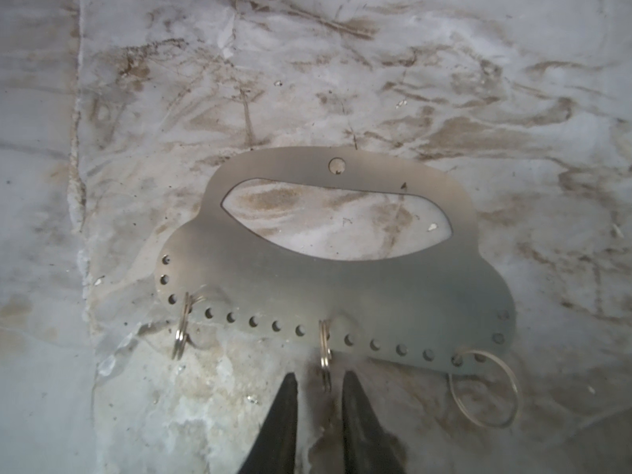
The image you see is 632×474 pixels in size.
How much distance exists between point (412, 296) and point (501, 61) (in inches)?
4.53

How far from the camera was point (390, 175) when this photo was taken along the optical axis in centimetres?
11.9

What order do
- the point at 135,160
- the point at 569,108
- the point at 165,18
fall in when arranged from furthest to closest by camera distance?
1. the point at 165,18
2. the point at 135,160
3. the point at 569,108

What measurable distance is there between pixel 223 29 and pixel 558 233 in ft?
0.631

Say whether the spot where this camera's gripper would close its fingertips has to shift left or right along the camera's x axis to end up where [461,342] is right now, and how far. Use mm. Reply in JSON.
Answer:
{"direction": "right", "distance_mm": 54}

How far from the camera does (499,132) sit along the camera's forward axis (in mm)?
118

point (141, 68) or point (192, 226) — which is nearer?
point (192, 226)

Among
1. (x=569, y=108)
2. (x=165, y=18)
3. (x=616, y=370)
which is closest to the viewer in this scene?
(x=616, y=370)

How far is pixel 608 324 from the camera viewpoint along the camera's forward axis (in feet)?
0.317

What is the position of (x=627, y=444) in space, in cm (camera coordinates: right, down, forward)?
(10.5, 6.5, 8.8)

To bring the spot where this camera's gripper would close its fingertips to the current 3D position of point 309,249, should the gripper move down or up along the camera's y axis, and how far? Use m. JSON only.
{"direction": "up", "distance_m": 0.045}

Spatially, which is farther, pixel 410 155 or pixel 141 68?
pixel 141 68

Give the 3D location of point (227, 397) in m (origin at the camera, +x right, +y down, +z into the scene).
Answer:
(-0.035, 0.060, 0.108)

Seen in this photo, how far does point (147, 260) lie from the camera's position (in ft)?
0.412

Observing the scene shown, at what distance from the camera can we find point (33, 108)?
0.513 feet

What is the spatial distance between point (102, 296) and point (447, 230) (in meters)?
0.158

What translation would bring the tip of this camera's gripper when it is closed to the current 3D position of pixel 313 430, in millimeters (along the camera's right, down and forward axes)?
(-3, 18, 6)

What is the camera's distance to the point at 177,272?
0.122 m

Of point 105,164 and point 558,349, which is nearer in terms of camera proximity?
point 558,349

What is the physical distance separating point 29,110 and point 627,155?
30.4 cm

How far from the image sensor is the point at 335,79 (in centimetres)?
13.5

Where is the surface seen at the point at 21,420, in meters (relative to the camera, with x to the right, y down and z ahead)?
(-0.126, 0.073, 0.116)

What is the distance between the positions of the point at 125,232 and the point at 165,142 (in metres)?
0.047

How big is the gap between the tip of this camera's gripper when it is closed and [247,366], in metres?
0.033

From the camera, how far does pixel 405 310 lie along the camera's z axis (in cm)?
10.7

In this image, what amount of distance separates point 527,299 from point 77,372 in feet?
0.624

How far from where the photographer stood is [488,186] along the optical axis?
0.114 m
